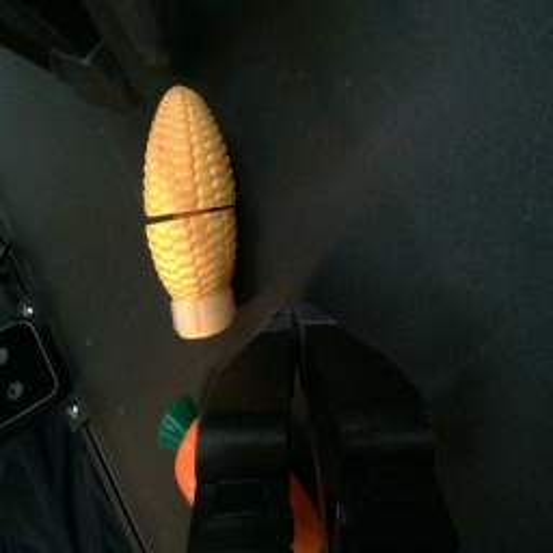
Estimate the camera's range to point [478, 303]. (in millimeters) 123 millimeters.
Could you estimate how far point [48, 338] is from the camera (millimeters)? 223 millimeters.
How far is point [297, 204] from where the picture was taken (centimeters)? 14.6 centimeters.
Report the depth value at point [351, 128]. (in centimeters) 13.5 centimeters.
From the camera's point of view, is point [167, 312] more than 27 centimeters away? No.
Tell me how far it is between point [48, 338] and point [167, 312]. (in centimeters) 10.4 centimeters.
